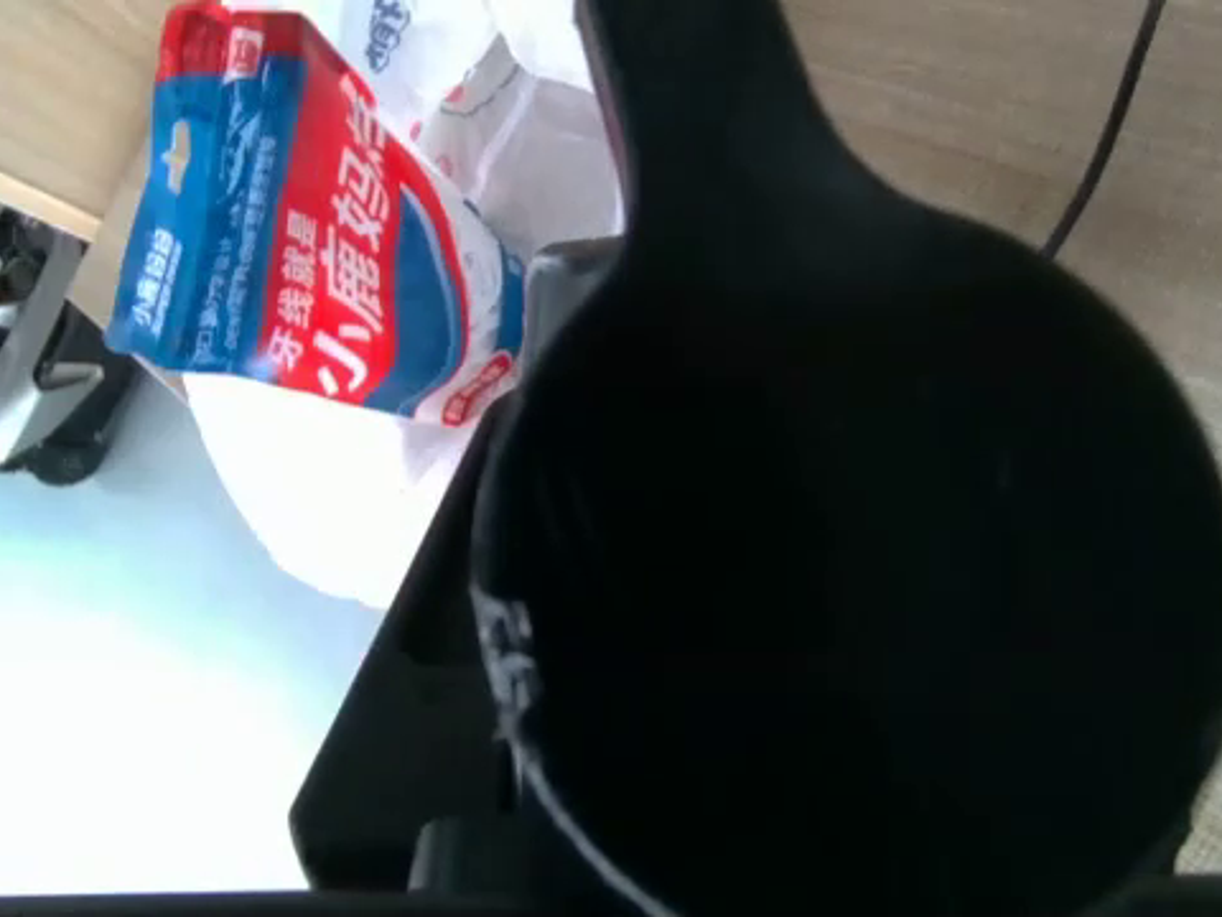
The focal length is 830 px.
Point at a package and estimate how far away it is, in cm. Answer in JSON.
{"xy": [324, 281], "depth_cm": 31.3}
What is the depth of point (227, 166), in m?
0.294
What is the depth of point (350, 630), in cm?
137.6
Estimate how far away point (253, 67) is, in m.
0.304
